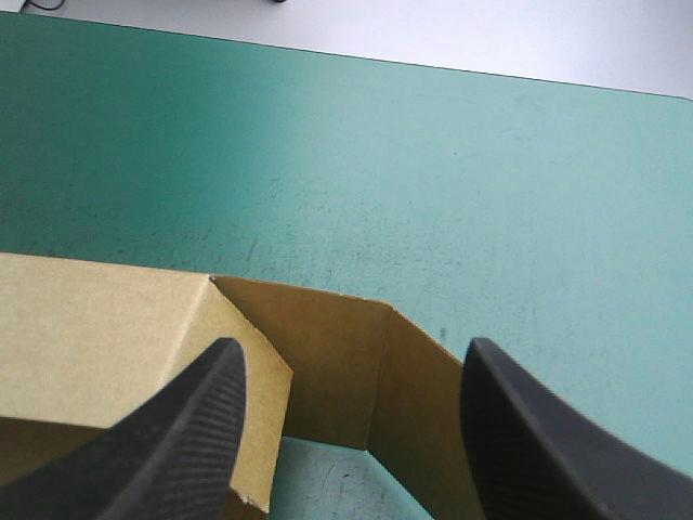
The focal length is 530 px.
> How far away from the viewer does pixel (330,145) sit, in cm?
59.3 cm
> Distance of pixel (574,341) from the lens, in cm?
48.3 cm
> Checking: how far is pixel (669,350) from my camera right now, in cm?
48.1 cm
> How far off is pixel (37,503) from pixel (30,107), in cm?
64.6 cm
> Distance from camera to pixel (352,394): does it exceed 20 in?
no
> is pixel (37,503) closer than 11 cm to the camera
yes
